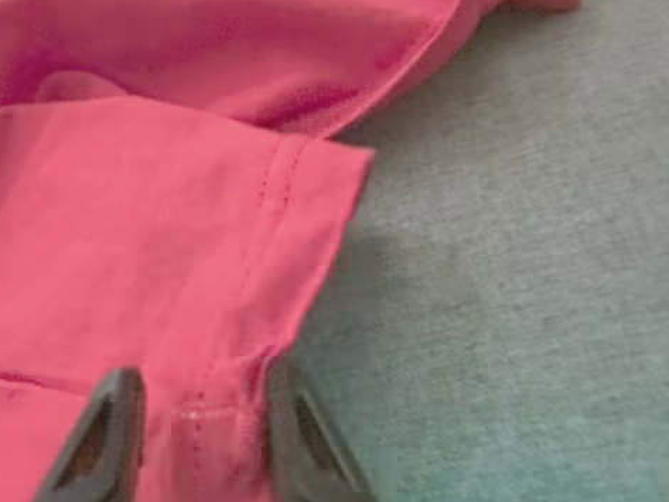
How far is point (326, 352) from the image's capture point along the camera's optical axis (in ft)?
0.428

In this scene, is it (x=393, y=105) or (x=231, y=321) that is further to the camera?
(x=393, y=105)

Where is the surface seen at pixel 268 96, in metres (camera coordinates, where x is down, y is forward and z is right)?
(-0.034, 0.158, -0.015)

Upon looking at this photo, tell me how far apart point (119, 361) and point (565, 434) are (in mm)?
73

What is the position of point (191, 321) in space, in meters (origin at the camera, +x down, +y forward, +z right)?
(0.012, 0.114, -0.024)

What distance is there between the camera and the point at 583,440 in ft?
0.368

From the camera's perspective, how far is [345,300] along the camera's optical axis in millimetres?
138

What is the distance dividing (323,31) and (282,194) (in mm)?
50

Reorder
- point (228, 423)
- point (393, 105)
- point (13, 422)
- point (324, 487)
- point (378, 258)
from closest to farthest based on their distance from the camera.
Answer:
point (324, 487) < point (228, 423) < point (13, 422) < point (378, 258) < point (393, 105)

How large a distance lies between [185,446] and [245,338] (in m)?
0.019

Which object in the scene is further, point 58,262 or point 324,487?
point 58,262

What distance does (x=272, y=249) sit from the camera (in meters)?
0.116

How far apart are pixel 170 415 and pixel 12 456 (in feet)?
0.123

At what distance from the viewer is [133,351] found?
0.382 feet

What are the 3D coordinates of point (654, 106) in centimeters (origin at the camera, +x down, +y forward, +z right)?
(-2.8, 15.7, 6.2)

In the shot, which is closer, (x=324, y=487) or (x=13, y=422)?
(x=324, y=487)

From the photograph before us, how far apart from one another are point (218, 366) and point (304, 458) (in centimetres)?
2.9

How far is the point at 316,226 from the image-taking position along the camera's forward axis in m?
0.117

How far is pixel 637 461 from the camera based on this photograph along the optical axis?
10.9 centimetres

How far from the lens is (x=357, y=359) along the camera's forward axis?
129 mm

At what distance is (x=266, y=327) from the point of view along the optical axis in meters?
0.107

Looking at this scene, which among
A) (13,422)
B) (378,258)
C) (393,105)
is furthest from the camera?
(393,105)
